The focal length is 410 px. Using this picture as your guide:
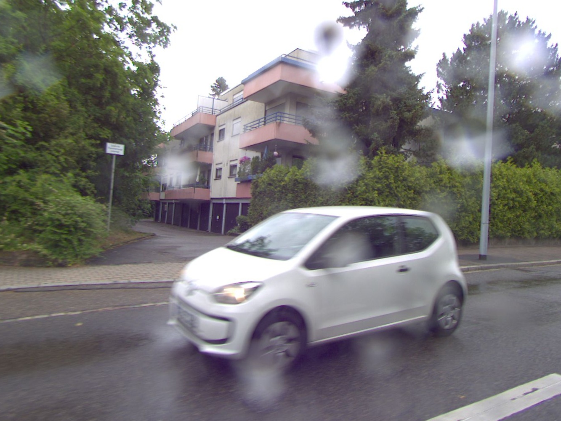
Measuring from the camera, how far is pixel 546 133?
22.0 m

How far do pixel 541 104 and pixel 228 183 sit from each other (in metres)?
20.2

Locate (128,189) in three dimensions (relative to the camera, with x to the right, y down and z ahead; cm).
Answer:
(-607, -80, 1625)

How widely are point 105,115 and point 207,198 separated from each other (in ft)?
64.6

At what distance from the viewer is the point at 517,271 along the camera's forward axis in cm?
990

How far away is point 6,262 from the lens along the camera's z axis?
7887 millimetres

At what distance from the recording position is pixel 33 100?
940 centimetres

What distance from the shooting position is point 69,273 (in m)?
7.36

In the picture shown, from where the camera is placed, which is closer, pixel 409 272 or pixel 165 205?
pixel 409 272

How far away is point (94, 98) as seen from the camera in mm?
13691

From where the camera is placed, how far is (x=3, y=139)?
929 cm

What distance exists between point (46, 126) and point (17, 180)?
2526mm

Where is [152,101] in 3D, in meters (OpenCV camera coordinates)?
(-4.60, -3.77, 14.61)

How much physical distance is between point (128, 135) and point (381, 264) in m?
10.7

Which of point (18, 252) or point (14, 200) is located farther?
point (14, 200)

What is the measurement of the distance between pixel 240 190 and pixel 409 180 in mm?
11260

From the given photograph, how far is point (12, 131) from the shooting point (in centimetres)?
862

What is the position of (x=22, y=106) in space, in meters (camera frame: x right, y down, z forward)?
(-6.20, -2.41, 9.65)

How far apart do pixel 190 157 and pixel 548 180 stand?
22900 millimetres

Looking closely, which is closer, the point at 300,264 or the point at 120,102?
the point at 300,264

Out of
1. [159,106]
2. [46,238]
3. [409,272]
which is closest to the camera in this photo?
[409,272]

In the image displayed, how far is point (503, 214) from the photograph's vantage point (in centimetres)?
1661

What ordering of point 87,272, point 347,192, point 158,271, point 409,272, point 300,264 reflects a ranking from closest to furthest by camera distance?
point 300,264, point 409,272, point 87,272, point 158,271, point 347,192
